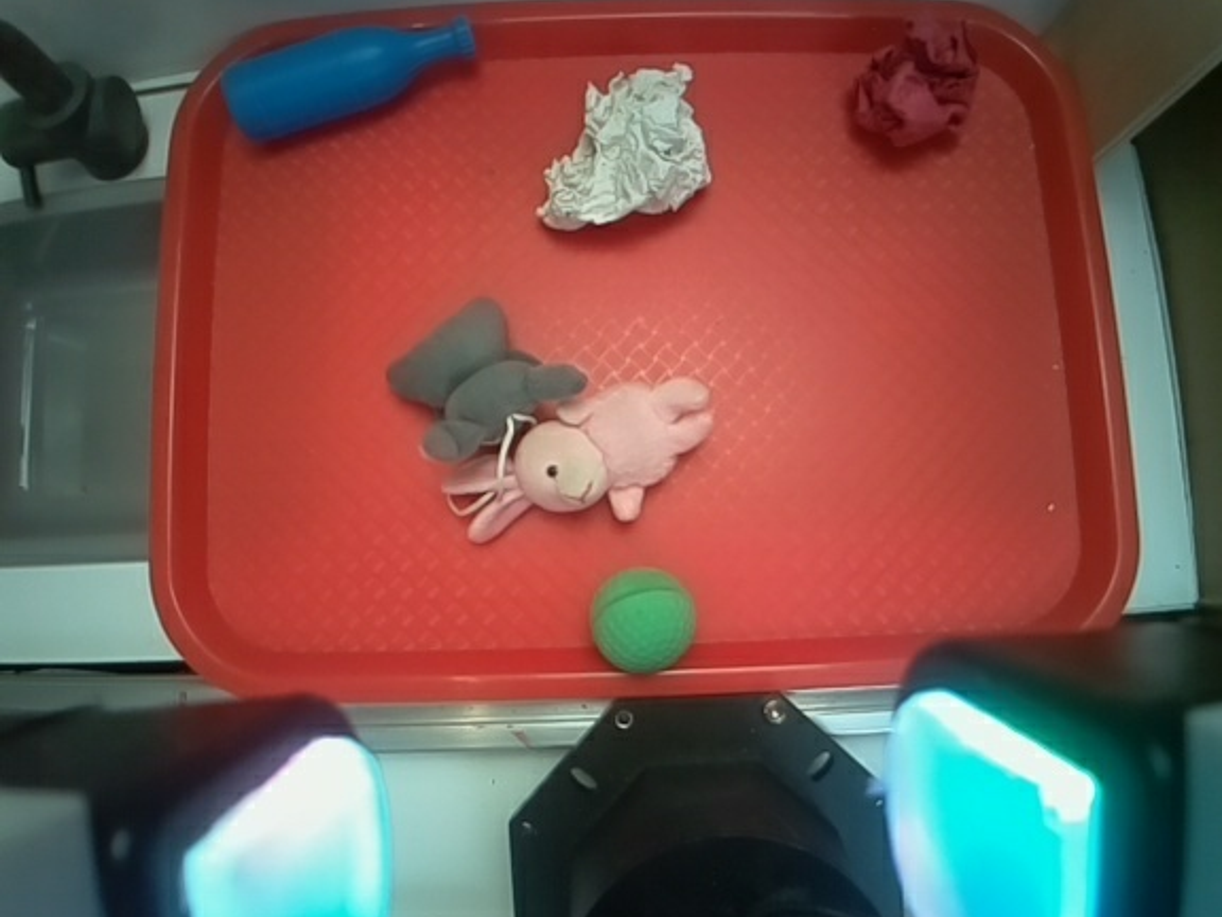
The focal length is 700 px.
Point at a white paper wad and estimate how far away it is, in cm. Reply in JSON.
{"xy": [622, 149], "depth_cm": 30.0}
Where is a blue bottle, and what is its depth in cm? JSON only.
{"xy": [344, 75], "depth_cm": 29.3}
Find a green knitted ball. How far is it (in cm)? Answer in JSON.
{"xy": [643, 620], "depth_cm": 27.0}
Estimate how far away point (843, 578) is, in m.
0.30
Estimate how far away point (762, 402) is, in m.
0.30
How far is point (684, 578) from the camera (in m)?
0.30
